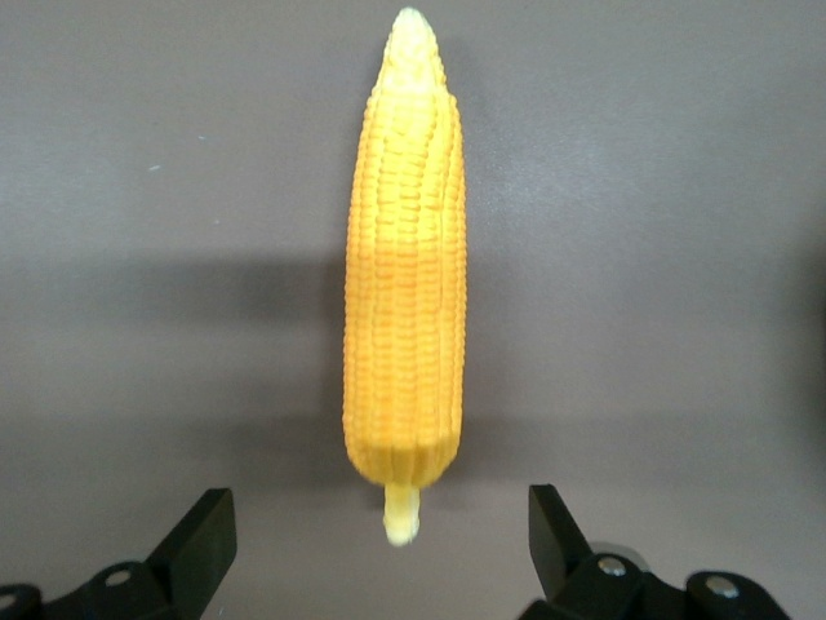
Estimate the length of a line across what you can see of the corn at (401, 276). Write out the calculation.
Real span: about 4.5 cm
Edges: (346, 275), (465, 278)
Span in pixels = sqrt((465 - 346)^2 + (278 - 275)^2) = 119 px
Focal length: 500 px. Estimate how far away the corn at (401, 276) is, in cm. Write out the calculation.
Depth = focal length * real span / span in pixels = 500 * 4.5 / 119 = 18.9 cm
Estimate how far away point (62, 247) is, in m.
0.223
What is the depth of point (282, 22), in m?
0.209
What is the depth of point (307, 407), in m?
0.234
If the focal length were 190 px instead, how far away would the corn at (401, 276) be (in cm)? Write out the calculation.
Depth = focal length * real span / span in pixels = 190 * 4.5 / 119 = 7.2 cm
